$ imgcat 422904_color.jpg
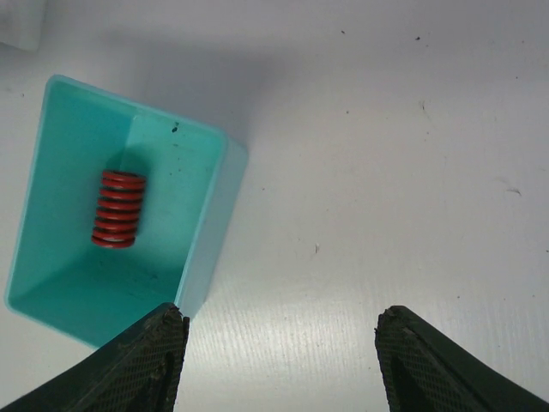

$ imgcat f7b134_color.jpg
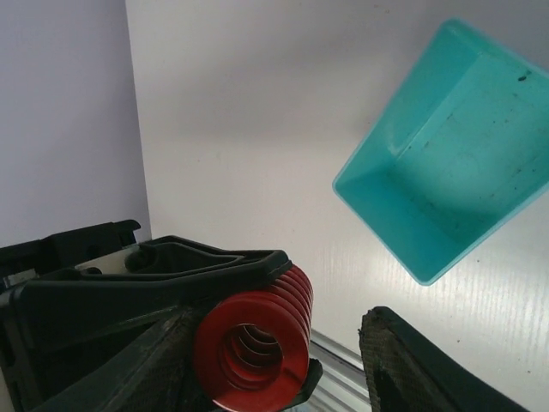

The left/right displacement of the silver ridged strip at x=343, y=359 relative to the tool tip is 8.1 cm right.
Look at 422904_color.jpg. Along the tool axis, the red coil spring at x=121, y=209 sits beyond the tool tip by 14.0 cm.
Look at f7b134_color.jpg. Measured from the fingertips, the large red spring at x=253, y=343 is 1.0 cm away.
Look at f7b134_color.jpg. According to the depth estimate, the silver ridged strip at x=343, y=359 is 40.3 cm from the camera.
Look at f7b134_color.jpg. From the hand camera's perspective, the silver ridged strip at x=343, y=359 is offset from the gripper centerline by 27.1 cm down.
